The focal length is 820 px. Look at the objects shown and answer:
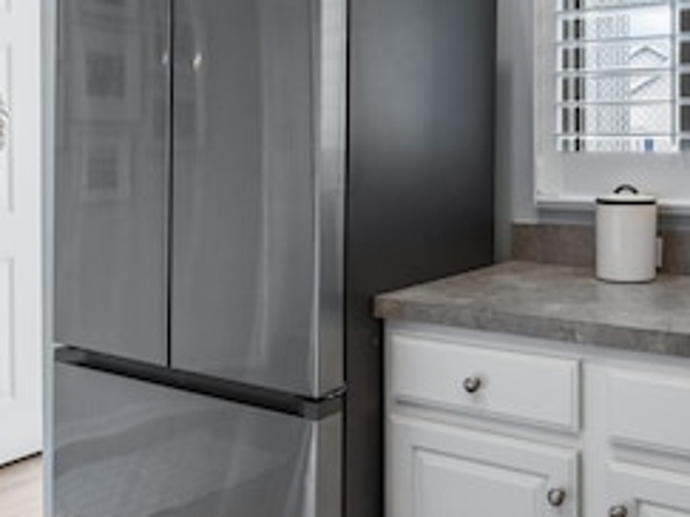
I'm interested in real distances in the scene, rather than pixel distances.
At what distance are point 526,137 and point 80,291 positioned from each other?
114cm

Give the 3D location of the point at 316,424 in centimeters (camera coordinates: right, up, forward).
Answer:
(-4, -30, 158)

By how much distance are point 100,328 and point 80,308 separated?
0.09m

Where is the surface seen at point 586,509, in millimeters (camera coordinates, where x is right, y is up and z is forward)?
(431, -437, 1464)

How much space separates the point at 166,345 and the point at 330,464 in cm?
44

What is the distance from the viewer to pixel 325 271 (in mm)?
1548

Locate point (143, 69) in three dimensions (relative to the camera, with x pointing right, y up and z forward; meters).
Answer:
(-0.42, 0.41, 1.78)

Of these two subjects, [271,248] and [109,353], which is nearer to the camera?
[271,248]

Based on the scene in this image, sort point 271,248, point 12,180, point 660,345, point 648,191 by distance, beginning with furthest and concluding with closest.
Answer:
point 12,180, point 648,191, point 271,248, point 660,345

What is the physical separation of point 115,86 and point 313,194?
61 centimetres

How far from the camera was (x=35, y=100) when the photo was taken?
10.9ft

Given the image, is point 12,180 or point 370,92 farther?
point 12,180

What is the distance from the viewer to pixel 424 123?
179cm

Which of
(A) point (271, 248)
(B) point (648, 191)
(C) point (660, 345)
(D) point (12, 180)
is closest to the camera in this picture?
(C) point (660, 345)

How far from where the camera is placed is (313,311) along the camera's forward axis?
1550 millimetres

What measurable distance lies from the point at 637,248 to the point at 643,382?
0.49 meters

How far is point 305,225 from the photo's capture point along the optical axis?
1537mm

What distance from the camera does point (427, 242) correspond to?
182 centimetres

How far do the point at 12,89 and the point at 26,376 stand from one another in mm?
1091

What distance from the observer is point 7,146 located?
3.21 meters

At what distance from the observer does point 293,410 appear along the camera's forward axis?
5.32 ft

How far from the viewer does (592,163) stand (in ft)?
6.54

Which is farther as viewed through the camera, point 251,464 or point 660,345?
point 251,464
